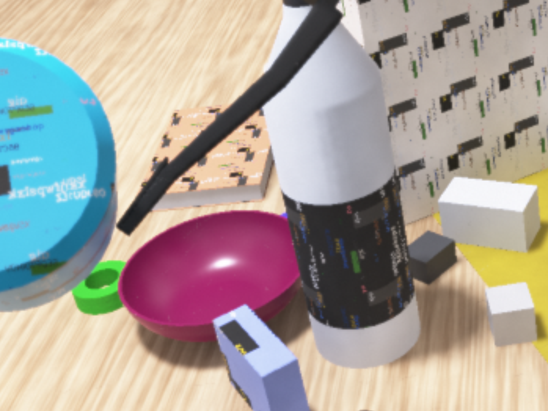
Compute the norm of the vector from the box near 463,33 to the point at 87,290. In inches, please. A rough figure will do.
16 inches

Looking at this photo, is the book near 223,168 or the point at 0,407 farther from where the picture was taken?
the book near 223,168

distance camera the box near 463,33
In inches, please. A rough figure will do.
36 inches

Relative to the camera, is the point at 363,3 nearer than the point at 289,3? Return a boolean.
false

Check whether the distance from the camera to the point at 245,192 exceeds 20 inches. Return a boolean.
true

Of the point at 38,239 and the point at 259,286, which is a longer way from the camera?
the point at 259,286

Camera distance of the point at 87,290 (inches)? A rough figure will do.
38 inches

